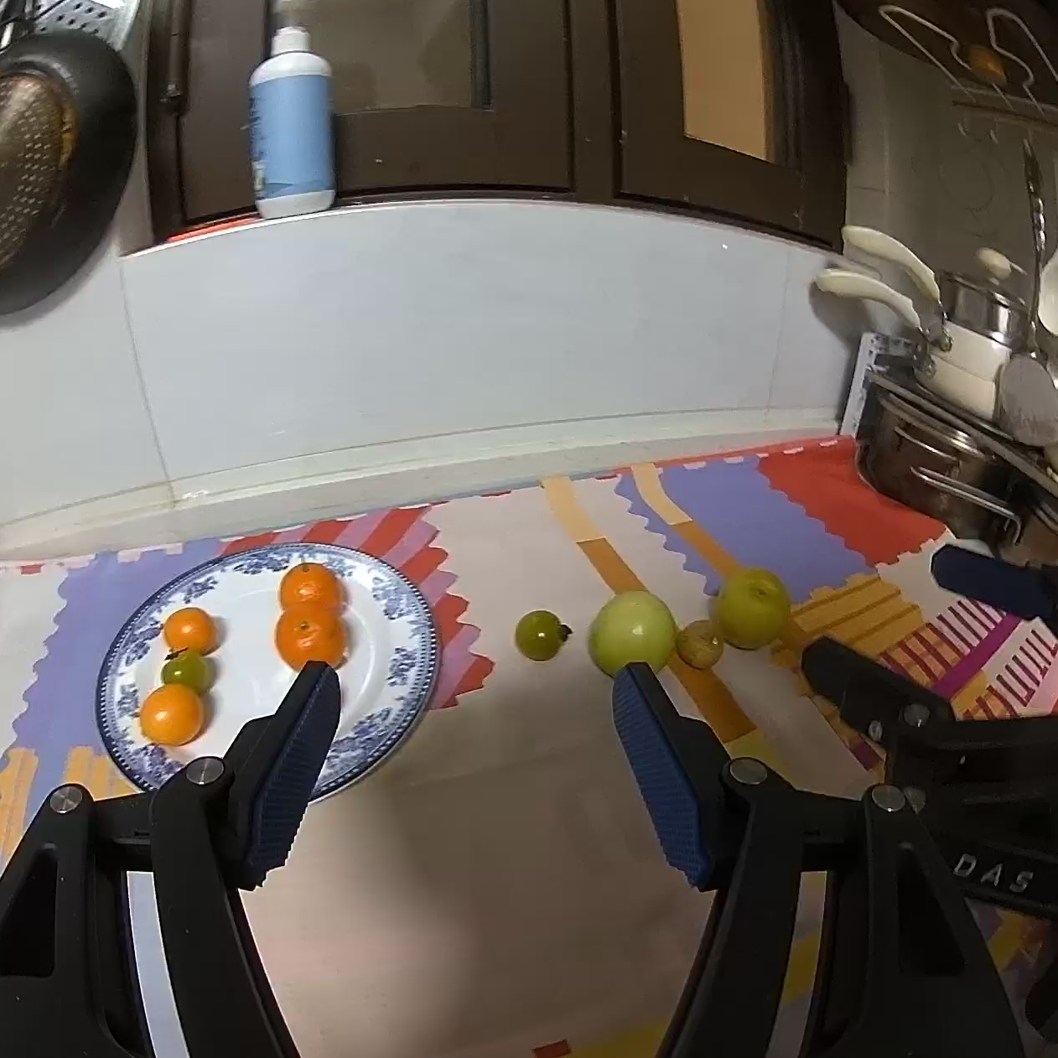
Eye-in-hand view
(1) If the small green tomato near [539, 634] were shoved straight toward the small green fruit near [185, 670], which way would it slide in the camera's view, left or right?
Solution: left
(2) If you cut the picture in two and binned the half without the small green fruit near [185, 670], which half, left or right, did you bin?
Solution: right
